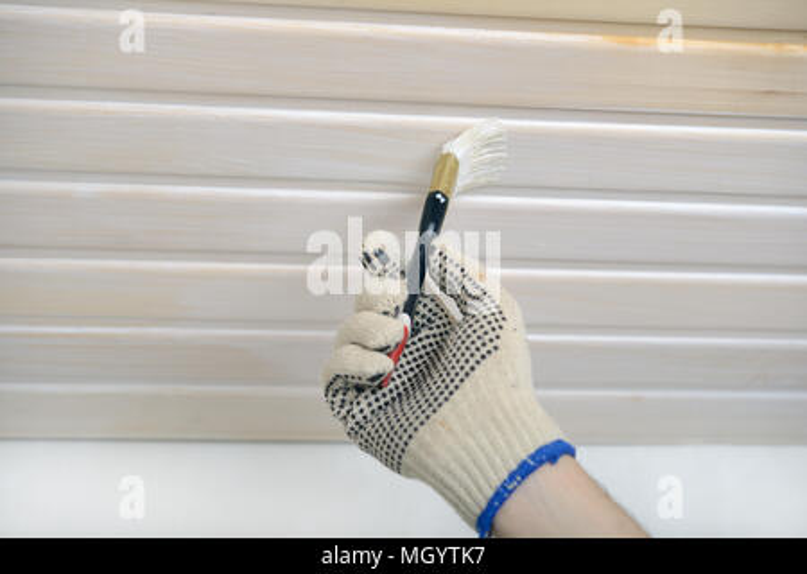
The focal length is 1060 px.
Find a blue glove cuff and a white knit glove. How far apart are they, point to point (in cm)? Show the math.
Blue glove cuff: pixel (519, 479), depth ~ 68.4 cm
White knit glove: pixel (442, 386), depth ~ 73.9 cm
Offset in the image plane ~ 7.3 cm
Depth offset = 73.9 - 68.4 = 5.5 cm
Straight-line distance = sqrt(offset in the image plane**2 + depth offset**2) = sqrt(7.3**2 + 5.5**2) = 9.1 cm
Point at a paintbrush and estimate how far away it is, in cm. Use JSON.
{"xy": [443, 187], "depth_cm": 72.1}
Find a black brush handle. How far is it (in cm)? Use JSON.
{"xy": [418, 266], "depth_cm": 73.7}
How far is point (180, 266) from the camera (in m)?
0.768
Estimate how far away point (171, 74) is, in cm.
71.2
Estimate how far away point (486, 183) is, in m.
0.756
